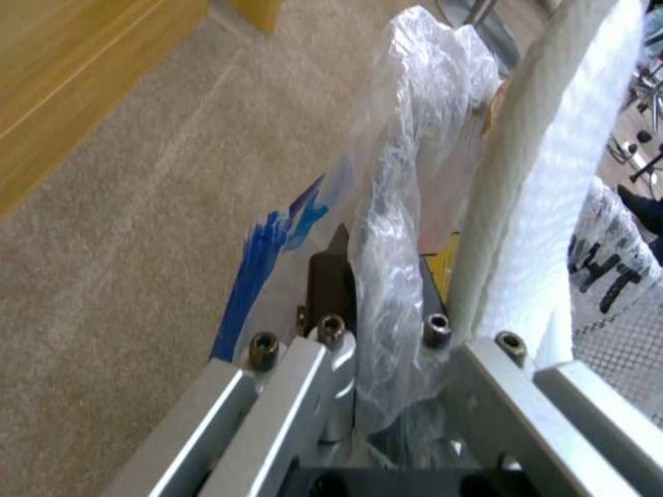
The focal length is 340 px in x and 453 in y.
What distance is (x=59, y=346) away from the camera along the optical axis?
375 millimetres

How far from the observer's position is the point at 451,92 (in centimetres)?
14.0

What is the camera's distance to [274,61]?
2.464 ft

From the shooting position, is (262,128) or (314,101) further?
(314,101)

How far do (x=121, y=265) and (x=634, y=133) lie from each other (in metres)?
2.85

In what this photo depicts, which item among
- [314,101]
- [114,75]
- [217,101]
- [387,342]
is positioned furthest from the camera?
[314,101]

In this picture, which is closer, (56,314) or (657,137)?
(56,314)

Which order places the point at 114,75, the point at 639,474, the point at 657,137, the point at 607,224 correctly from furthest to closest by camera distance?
the point at 657,137, the point at 114,75, the point at 607,224, the point at 639,474

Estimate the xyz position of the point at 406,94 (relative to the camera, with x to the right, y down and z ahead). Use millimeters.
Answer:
(29, -44, 125)

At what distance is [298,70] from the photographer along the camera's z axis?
78.3 cm

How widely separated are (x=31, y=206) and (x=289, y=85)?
0.49 metres

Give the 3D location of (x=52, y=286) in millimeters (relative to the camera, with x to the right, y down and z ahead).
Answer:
(-327, 32, 394)

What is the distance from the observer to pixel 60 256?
409mm

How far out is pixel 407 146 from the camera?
0.390 feet

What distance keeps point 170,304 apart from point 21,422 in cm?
16.8

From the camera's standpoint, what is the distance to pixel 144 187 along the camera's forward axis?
1.615 ft

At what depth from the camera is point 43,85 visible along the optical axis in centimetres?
38.8

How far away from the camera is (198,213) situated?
0.52 m

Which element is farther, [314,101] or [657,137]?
[657,137]

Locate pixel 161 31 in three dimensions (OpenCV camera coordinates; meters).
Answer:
(-0.282, -0.278, 0.563)

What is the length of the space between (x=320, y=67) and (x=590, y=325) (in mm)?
754

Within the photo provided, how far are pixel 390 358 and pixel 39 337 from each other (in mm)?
437

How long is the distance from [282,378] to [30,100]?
463 millimetres
